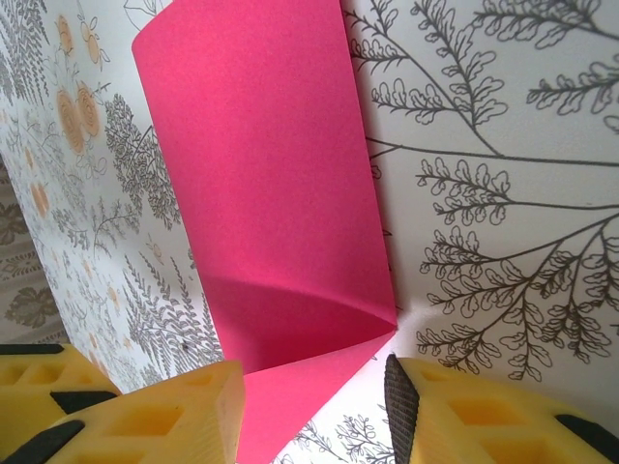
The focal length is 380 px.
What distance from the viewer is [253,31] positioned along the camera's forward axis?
9.6 cm

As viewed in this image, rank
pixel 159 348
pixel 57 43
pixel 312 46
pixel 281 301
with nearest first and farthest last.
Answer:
pixel 312 46, pixel 281 301, pixel 57 43, pixel 159 348

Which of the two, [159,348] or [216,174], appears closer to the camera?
[216,174]

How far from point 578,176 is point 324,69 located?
55mm

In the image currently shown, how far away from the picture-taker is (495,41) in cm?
6.3

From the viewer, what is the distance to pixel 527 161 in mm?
65

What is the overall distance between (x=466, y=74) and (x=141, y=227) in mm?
184

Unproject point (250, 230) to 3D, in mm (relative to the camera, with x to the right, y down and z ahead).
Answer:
(-20, 0, 123)

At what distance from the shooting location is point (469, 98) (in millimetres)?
68

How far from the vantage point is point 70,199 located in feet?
0.982

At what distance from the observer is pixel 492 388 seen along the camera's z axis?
0.072 m

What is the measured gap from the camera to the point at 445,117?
0.238 feet

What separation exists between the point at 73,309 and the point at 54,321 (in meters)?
0.223

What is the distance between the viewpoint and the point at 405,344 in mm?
97

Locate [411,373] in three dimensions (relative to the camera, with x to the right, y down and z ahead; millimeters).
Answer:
(21, 30, 79)

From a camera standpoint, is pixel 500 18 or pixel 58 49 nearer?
pixel 500 18

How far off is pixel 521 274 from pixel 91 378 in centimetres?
14.5
